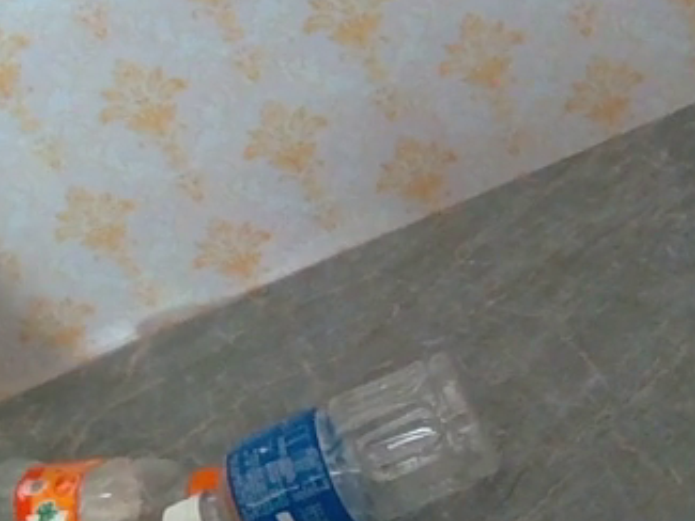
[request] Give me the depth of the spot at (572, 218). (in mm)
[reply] 537
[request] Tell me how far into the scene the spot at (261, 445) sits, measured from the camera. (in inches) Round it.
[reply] 15
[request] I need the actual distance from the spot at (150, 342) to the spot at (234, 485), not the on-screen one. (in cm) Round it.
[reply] 26
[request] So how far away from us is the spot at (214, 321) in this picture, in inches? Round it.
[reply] 24
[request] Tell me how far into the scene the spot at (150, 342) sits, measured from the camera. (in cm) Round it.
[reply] 62
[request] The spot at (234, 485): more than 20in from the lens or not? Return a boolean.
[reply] false
